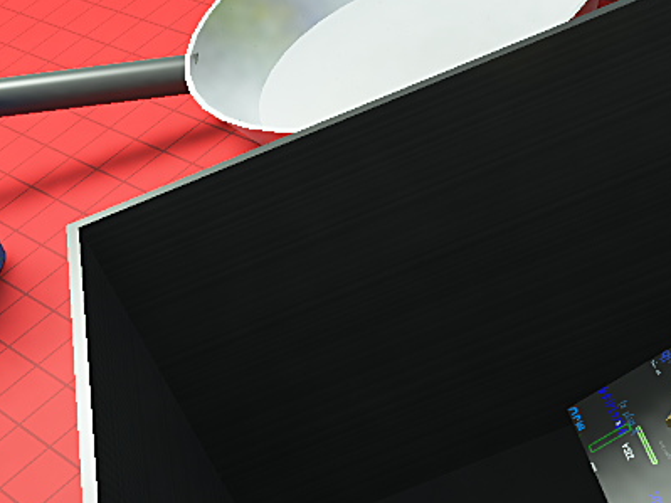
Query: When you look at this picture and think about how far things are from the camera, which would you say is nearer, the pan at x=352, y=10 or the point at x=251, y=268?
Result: The point at x=251, y=268, I think.
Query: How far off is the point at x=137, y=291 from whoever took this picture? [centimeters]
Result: 59.3 cm, roughly.
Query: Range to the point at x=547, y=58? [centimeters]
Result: 56.8 cm or so.
